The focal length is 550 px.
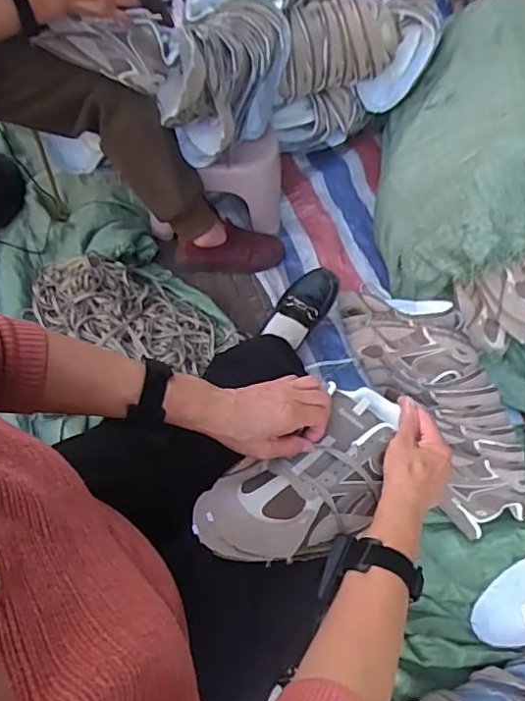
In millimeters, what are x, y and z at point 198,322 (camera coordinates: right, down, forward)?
(-127, -54, 1091)

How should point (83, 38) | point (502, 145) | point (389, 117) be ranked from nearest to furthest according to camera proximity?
point (83, 38)
point (502, 145)
point (389, 117)

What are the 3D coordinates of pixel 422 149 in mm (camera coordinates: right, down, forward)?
(330, -413, 1171)

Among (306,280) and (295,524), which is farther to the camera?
(306,280)

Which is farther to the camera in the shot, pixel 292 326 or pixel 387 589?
pixel 292 326

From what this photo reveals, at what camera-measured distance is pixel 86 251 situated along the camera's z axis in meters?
1.06

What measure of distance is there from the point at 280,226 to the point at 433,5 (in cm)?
59.0

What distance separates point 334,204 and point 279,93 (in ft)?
0.90

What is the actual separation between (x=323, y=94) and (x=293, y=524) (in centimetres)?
109.4

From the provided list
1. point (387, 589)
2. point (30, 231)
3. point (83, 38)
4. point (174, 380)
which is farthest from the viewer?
point (30, 231)

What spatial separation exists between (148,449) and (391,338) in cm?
60.4

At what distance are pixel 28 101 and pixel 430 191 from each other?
72.8 centimetres

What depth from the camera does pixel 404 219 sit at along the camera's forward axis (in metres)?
1.14

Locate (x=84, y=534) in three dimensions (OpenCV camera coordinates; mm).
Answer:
(-108, 112, 326)

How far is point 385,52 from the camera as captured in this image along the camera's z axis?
1.20m

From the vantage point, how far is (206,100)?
955 mm

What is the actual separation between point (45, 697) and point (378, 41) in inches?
51.98

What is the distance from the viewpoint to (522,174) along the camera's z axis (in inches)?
38.14

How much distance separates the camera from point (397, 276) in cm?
115.0

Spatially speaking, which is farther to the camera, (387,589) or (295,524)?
(295,524)

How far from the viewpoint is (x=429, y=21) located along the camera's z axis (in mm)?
1279

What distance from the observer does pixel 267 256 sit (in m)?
1.21

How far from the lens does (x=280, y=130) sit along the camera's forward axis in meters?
1.33
